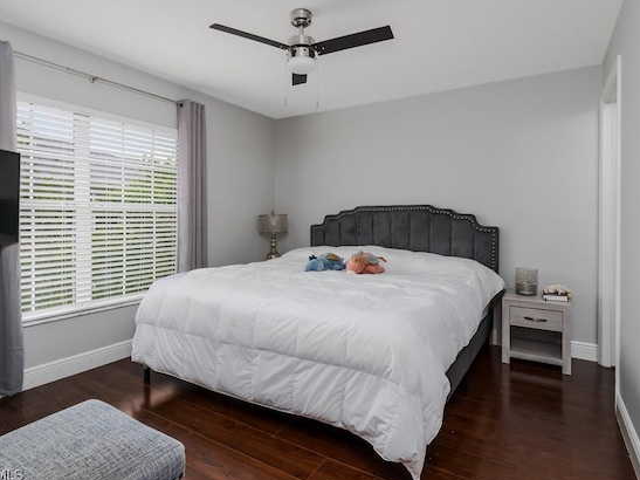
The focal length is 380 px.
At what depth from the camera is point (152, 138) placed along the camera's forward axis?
3.61 meters

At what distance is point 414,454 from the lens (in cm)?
161

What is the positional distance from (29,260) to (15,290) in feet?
0.98

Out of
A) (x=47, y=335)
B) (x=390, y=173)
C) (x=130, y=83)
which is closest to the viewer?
(x=47, y=335)

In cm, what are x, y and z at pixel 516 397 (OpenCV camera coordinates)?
(132, 106, 260)

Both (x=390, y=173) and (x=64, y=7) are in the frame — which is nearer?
(x=64, y=7)

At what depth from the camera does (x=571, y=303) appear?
3.23 m

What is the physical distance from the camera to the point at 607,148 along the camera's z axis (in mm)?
3108

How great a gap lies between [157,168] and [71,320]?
1520mm

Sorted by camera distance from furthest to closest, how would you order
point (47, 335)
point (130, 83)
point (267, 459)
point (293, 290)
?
point (130, 83)
point (47, 335)
point (293, 290)
point (267, 459)

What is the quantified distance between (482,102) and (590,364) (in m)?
2.51

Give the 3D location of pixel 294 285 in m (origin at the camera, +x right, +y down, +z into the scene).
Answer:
(-0.17, 0.30, 2.55)

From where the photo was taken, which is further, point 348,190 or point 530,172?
point 348,190

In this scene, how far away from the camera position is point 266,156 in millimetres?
5021

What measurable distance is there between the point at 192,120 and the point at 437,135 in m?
2.49

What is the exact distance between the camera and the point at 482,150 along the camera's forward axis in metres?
3.76

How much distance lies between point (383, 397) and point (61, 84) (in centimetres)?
317

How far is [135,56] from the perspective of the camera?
314 centimetres

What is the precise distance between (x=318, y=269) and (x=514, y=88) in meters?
2.49

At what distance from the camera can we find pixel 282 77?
3610mm

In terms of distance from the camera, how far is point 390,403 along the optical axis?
5.51ft

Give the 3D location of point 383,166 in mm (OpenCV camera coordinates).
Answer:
(710, -821, 4325)

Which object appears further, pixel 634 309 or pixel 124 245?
pixel 124 245
